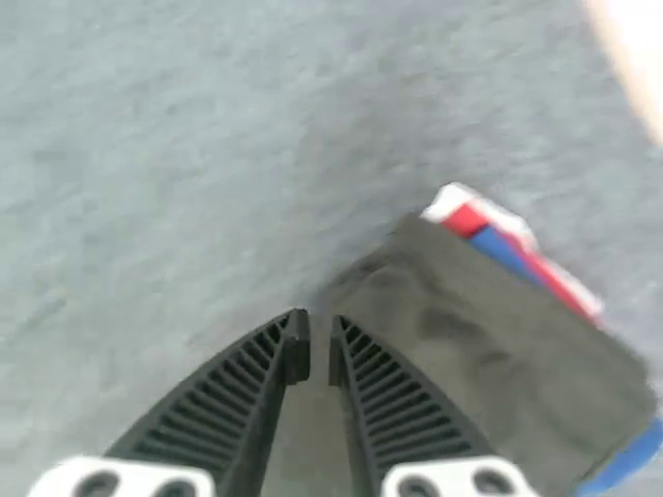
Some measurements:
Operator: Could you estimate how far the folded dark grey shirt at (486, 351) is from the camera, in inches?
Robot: In camera coordinates, the folded dark grey shirt at (486, 351) has a depth of 9.2 in.
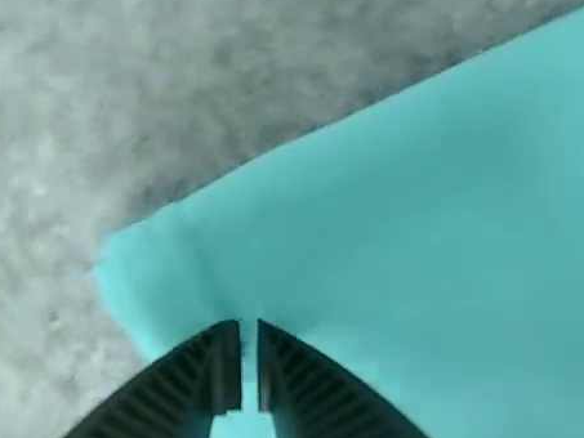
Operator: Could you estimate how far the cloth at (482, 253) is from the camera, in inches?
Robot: In camera coordinates, the cloth at (482, 253) has a depth of 4.6 in.
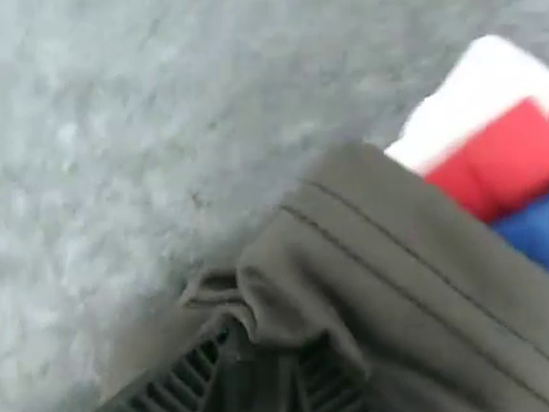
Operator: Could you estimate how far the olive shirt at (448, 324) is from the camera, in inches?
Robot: In camera coordinates, the olive shirt at (448, 324) has a depth of 4.3 in.
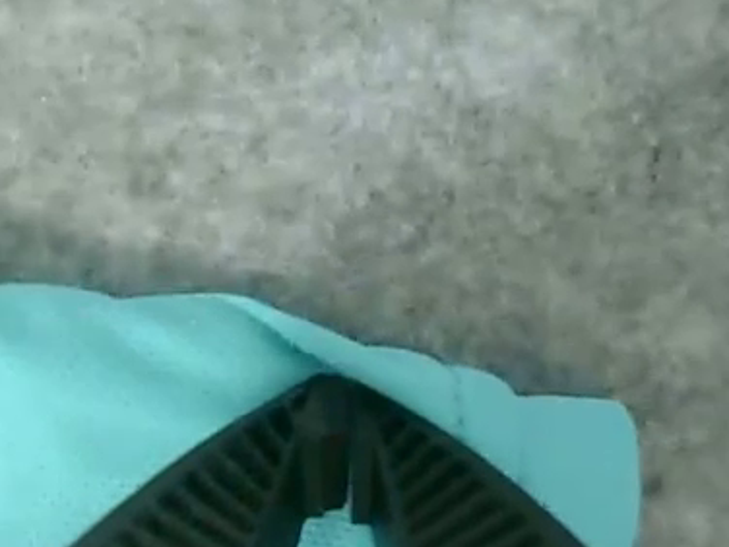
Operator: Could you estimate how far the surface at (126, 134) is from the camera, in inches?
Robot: In camera coordinates, the surface at (126, 134) has a depth of 4.8 in.
